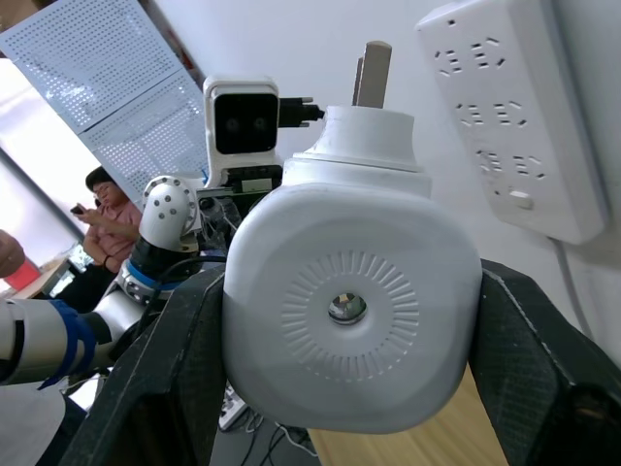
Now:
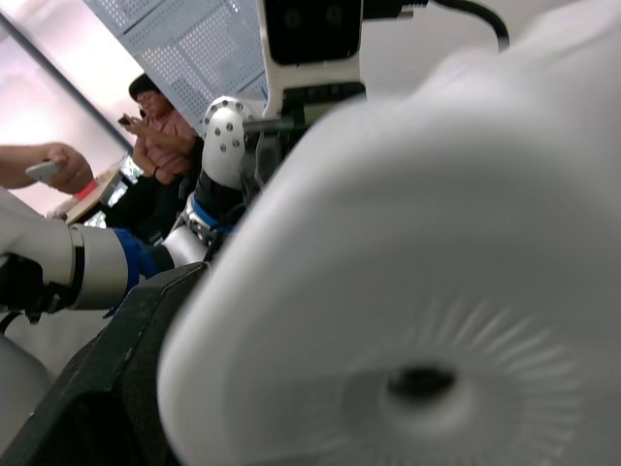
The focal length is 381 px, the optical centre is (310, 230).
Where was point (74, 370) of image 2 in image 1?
on the gripper
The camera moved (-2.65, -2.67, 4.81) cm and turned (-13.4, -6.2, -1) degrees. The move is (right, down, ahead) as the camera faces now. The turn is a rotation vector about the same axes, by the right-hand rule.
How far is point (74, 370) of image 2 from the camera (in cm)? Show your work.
Same point in image 1: it moves with the camera, so can't triangulate
Depth ~ 6.0 cm
